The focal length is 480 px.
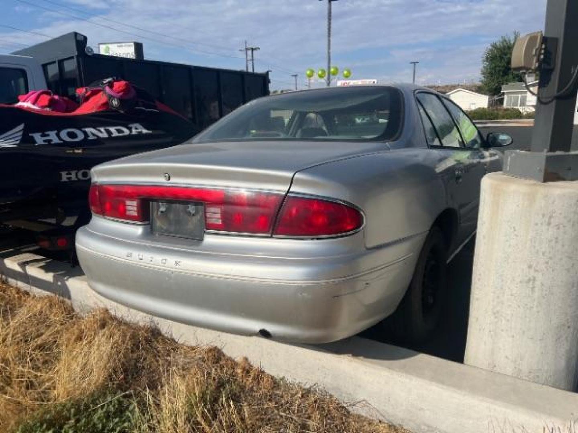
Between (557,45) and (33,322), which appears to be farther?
(33,322)

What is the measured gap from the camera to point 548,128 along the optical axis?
238 cm

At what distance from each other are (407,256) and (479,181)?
1.74 m

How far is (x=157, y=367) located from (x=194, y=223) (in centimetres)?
99

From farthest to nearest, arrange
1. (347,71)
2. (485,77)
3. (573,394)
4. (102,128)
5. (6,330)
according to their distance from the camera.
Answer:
(485,77)
(347,71)
(102,128)
(6,330)
(573,394)

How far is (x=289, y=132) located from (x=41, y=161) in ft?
5.86

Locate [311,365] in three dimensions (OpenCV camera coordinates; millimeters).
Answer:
(116, 763, 2471)

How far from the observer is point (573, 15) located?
2271 mm

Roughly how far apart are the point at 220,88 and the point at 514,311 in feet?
21.1

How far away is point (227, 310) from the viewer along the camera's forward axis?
7.11ft

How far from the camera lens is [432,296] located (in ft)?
10.2

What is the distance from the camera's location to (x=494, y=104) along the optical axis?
71.9 metres

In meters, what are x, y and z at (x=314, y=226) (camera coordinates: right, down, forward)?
(0.11, 0.04, 2.04)

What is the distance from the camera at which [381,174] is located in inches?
89.7

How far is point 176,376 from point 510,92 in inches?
2883

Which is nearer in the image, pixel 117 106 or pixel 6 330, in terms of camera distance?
pixel 6 330

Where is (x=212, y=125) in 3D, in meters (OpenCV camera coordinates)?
(-0.59, -0.69, 3.68)

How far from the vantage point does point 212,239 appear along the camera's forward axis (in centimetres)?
224

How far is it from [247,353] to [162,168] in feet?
3.75

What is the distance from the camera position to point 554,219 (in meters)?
2.04

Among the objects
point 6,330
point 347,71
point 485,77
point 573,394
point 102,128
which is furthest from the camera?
point 485,77

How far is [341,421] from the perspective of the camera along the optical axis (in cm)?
230

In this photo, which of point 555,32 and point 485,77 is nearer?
point 555,32
